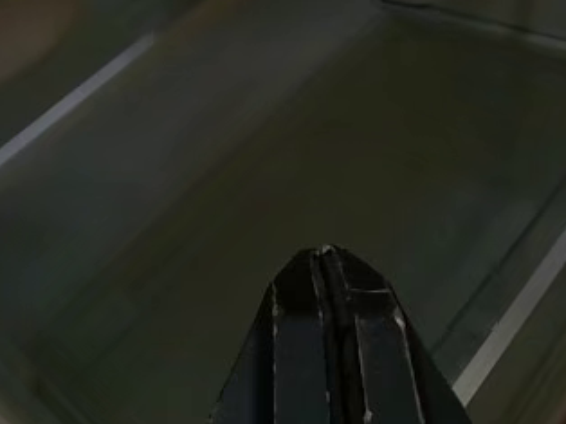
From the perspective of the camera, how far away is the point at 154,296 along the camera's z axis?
55.1cm

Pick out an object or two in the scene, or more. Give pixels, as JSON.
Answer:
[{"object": "fridge shelves", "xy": [411, 168]}]

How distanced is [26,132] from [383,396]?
22.7 cm

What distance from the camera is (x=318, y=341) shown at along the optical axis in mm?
82

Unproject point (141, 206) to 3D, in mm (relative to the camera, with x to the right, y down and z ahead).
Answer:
(-114, -4, 579)

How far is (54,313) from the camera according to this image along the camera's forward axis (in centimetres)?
52.8

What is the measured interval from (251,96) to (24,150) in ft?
1.216

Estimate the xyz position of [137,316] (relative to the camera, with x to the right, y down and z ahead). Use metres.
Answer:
(-0.109, 0.079, 0.541)

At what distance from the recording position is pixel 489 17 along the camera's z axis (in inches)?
22.68

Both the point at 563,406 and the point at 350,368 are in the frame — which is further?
the point at 563,406

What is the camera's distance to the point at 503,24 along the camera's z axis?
1.880 feet

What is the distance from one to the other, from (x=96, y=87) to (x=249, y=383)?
0.719 feet

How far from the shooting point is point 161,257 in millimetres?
567

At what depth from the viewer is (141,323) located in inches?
21.11

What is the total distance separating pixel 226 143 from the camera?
0.607 m

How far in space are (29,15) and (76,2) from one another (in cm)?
2.2

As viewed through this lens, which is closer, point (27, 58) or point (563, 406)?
point (27, 58)
